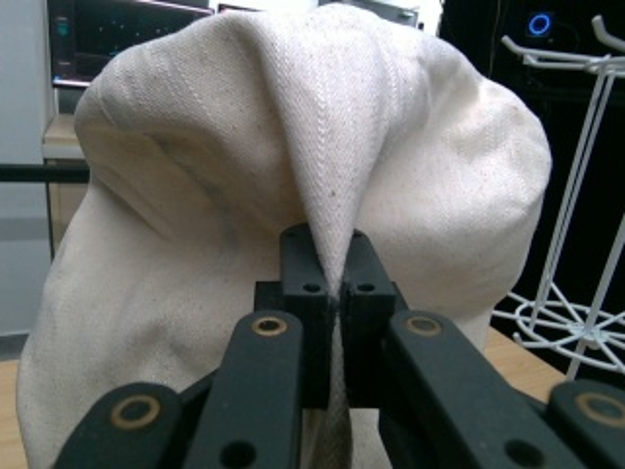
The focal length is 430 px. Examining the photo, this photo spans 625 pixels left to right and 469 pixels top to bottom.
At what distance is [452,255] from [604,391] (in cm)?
7.5

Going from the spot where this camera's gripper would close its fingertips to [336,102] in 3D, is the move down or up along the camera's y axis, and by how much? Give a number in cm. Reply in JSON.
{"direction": "up", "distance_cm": 3.7}

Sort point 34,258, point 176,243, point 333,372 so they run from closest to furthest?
1. point 333,372
2. point 176,243
3. point 34,258

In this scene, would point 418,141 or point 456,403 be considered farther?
point 418,141

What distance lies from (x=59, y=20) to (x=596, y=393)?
1915 mm

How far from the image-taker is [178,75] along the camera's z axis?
96 mm

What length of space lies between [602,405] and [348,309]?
0.040 meters

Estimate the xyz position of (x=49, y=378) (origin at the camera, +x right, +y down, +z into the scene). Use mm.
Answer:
(-80, 44, 122)

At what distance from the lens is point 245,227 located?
128 millimetres

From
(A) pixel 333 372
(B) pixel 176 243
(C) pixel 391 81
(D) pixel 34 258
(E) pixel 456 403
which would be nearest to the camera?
(E) pixel 456 403

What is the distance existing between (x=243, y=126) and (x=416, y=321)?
5.8 cm

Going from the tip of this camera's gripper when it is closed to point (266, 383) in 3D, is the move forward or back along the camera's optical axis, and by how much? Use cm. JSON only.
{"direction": "back", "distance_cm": 5.5}

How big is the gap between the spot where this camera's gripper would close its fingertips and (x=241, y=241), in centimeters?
2.7

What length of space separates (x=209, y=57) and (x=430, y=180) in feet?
0.249

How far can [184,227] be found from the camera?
134 millimetres

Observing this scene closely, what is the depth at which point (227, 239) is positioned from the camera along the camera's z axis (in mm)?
131

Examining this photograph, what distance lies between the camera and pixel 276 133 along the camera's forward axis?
3.93 inches

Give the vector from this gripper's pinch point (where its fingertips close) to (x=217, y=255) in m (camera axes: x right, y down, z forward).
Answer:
(-0.030, -0.001, 0.018)

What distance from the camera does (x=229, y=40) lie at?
0.312ft

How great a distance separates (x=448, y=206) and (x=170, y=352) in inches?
3.69

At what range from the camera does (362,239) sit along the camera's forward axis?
10.1 cm

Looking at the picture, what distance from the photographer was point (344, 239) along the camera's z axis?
0.304ft

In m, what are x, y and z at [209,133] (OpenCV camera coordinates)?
(-0.025, -0.024, 0.100)

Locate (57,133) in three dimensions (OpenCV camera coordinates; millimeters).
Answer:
(-829, -328, 1306)

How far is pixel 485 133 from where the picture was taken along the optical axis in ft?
0.493

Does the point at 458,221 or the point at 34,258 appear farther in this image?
the point at 34,258

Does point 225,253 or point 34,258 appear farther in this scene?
point 34,258
